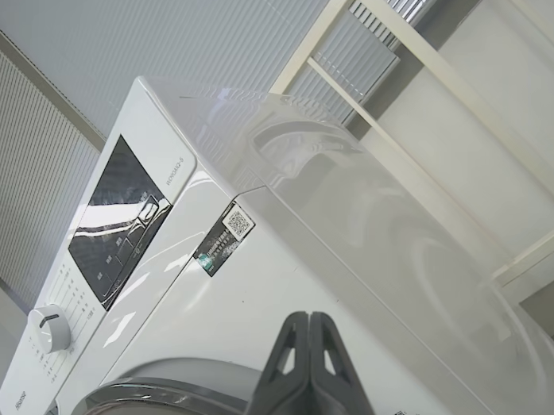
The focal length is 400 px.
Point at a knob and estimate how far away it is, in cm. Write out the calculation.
Pixel: (46, 317)
Edges: (41, 307), (61, 349)
Size in pixels = √((61 - 41)² + (349 - 307)²) = 47 px
Physical size ≈ 5.3 cm
Distance from the camera = focal length · physical size / size in pixels = 400 · 5.3 / 47 = 45.1 cm
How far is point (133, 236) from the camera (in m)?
0.347
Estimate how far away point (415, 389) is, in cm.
27.6
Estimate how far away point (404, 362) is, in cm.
27.8
